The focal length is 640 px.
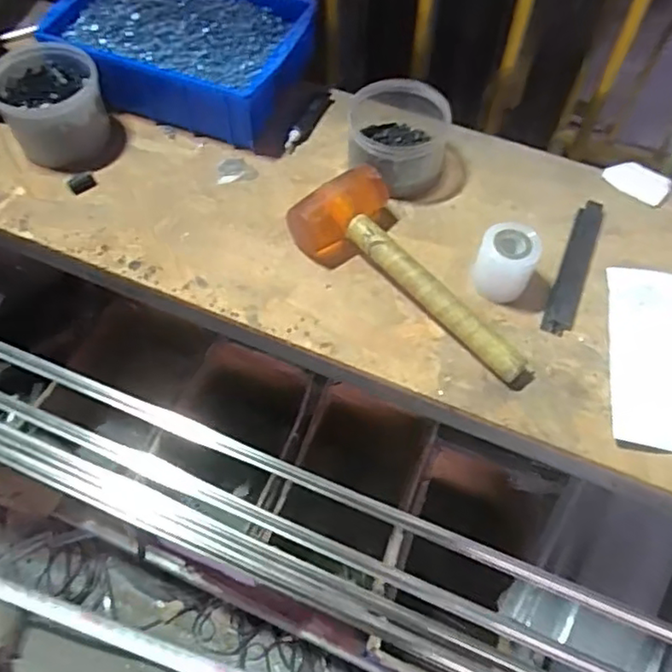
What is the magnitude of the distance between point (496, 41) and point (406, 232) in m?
0.413

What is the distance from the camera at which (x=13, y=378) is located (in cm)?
64.9

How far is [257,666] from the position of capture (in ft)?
4.246

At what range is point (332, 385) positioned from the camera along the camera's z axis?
3.538ft

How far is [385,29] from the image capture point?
113.4cm

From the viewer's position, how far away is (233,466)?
610mm

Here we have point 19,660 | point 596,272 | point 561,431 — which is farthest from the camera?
point 19,660

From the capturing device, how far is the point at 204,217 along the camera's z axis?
742 mm

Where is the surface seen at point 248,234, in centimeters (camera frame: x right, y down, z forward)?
(-9.8, -11.3, 71.8)

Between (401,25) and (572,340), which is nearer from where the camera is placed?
(572,340)

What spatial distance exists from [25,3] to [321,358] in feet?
2.448

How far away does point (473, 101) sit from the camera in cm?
105.6

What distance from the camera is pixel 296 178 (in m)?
0.772

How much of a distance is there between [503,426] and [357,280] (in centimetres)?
21.6

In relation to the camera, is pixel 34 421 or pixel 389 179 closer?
pixel 34 421

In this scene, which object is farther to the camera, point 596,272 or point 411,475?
point 411,475

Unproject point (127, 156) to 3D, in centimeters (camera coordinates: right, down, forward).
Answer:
(-25.6, -22.0, 78.5)

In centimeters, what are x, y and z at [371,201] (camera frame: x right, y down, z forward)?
(3.9, -14.7, 69.9)

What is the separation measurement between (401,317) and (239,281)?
178mm

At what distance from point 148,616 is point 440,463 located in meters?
0.699

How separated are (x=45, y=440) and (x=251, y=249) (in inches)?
11.23

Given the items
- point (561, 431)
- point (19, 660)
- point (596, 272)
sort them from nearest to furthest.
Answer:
point (561, 431), point (596, 272), point (19, 660)

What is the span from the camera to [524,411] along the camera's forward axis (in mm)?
613
